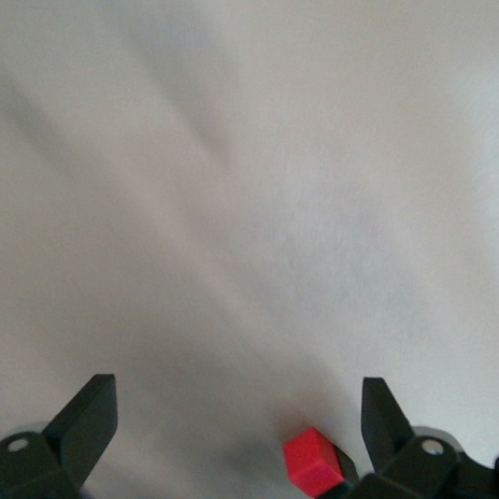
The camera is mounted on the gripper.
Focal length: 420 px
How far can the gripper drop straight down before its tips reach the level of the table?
13.0 centimeters
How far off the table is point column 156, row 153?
0.0 centimeters
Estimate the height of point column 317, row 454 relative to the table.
3.2 centimeters
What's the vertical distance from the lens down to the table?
25.0 centimeters
